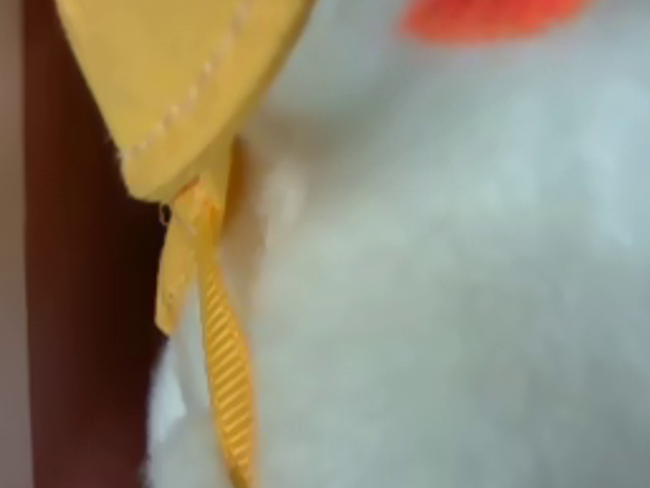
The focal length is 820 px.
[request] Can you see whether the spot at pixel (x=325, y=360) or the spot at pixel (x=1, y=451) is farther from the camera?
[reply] The spot at pixel (x=1, y=451).
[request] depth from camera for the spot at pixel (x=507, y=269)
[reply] 7.4 cm.
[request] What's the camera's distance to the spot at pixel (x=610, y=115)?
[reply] 7.3 cm.
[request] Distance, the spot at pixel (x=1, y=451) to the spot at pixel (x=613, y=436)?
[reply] 7.6 cm.
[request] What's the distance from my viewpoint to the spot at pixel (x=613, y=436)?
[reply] 7.3 cm.
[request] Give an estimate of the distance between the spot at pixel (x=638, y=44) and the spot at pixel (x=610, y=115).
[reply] 0.7 cm.
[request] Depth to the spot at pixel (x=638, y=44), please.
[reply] 7.3 cm.
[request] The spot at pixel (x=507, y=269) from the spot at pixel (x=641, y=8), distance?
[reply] 2.8 cm.
